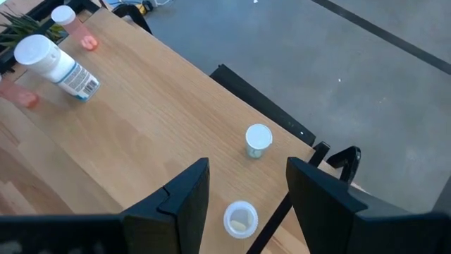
To get farther from the white bottle at (38, 53), which way should the gripper slide sideways in the camera's view, right or left?
(A) left (B) right
B

Moving sideways, through which edge could the white bottle at (38, 53) leave the frame only after the longer trip: right or left?
(A) left (B) right
B

Trimming the picture strip by strip from its top, does the white bottle at (38, 53) survive longer than the pink vial at (16, 94)?
(A) no (B) yes
A

